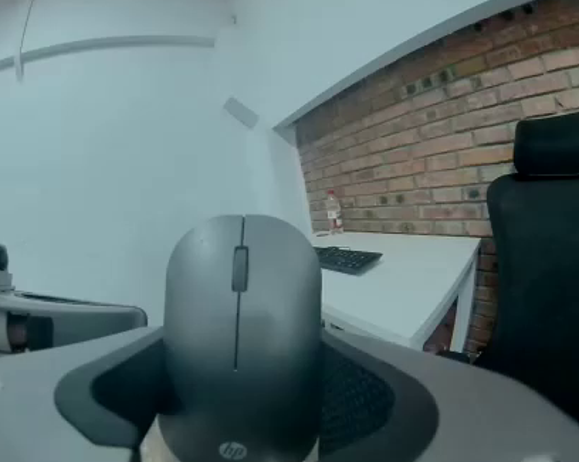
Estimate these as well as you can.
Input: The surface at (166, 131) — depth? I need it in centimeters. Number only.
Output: 92.3
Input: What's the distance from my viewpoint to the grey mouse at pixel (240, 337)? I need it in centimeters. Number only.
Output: 6.6
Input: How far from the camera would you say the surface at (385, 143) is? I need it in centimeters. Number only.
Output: 86.7
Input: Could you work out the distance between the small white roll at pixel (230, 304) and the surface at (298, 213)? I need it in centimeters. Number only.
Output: not in frame
